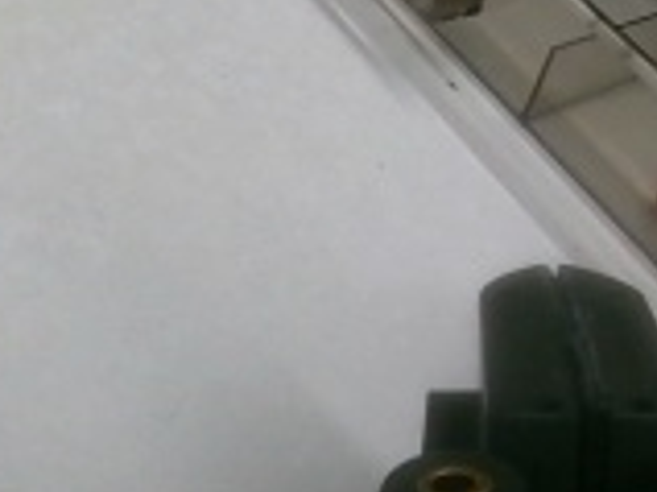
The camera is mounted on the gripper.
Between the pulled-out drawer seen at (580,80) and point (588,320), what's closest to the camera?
point (588,320)

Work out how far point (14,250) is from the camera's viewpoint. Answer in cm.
about 13.6 centimeters

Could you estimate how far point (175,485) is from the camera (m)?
about 0.117 meters

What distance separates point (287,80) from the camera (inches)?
about 6.7 inches

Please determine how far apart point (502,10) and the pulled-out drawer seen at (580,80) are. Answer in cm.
about 2.2 centimeters

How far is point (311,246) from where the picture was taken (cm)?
about 14.6 centimeters

